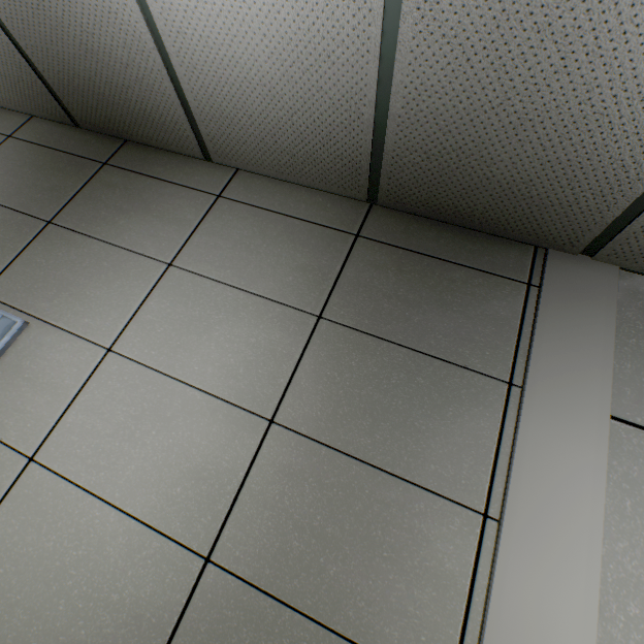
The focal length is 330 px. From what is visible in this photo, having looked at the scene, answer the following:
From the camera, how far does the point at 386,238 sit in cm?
164

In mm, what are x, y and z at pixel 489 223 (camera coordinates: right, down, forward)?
(780, -460, 1541)

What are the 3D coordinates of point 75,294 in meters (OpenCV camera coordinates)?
(-1.20, -0.13, 1.60)

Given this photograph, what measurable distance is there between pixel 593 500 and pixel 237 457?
1.23 meters

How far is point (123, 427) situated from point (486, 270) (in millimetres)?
1702

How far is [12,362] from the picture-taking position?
1.47 meters

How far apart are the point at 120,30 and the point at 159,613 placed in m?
2.26

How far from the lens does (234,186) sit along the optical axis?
1.85 m

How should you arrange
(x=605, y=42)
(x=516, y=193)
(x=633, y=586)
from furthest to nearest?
(x=516, y=193)
(x=633, y=586)
(x=605, y=42)

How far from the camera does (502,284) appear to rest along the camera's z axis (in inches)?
58.9

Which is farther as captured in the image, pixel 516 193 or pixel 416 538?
pixel 516 193

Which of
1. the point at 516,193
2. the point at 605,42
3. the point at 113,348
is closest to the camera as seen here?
the point at 605,42

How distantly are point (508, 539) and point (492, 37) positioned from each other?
60.8 inches

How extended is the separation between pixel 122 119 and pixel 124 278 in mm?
1016

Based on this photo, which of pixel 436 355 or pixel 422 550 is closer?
pixel 422 550

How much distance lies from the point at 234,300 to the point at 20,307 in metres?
1.06

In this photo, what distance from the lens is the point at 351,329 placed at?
4.73 ft

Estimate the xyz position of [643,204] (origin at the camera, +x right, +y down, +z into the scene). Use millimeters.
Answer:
(1184, -432, 1222)

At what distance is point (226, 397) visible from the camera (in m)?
1.35

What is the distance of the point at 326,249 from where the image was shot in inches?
64.3

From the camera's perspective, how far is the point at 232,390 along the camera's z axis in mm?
1358

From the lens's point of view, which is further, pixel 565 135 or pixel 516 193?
pixel 516 193

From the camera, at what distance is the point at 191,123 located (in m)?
1.74
